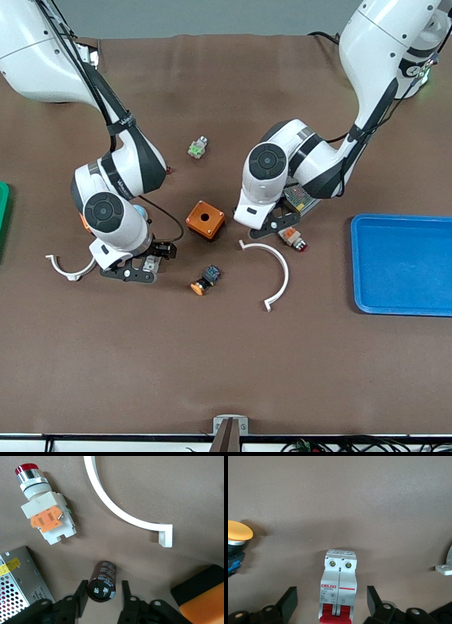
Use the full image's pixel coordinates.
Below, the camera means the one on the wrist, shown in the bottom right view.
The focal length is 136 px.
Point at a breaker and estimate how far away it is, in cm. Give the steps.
Pixel: (339, 589)
Opposite edges: (320, 586), (356, 588)
Size in the image = √((356 - 320)² + (588 - 586)²) = 36 px
Real size ≈ 3.5 cm
Distance from the camera = focal length × real size / size in the image = 136 × 3.5 / 36 = 13.2 cm
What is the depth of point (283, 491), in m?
0.176
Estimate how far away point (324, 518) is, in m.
0.182
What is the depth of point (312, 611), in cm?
21.1
